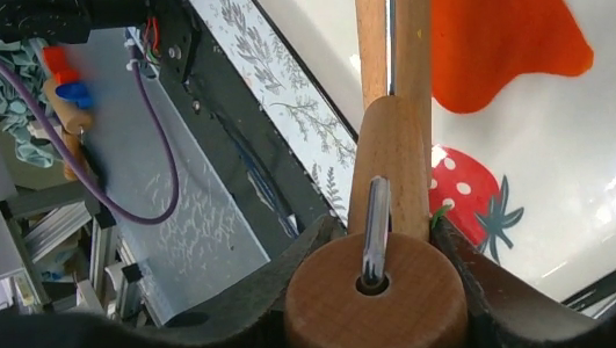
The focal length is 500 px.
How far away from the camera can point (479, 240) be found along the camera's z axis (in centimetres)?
28.6

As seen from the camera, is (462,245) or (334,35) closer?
(462,245)

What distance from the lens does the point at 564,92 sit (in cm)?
22.0

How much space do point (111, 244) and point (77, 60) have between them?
30.9 centimetres

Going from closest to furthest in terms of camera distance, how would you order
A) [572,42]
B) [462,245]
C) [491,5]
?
[462,245]
[572,42]
[491,5]

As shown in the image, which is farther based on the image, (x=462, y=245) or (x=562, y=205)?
(x=562, y=205)

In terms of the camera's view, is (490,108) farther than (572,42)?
Yes

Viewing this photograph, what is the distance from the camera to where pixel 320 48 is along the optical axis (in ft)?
1.154

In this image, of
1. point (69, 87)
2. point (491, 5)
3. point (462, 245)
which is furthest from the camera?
point (69, 87)

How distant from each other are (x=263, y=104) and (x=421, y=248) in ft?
1.151

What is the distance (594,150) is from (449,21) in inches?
3.96

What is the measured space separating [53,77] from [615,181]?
0.818 metres

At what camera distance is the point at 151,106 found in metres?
0.609

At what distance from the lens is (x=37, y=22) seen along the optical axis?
1.515 feet

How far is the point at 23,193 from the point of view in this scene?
7.495 ft

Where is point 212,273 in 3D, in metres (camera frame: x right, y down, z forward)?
(-0.109, 0.116, 0.616)

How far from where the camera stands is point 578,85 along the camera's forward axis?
0.213 metres

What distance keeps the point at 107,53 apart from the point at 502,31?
587 mm

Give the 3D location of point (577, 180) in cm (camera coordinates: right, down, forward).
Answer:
(13.0, 0.3, 22.6)

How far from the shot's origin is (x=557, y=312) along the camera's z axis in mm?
72

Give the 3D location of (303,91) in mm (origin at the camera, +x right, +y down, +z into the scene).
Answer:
(-2, -63, 385)

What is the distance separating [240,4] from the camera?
0.421 m
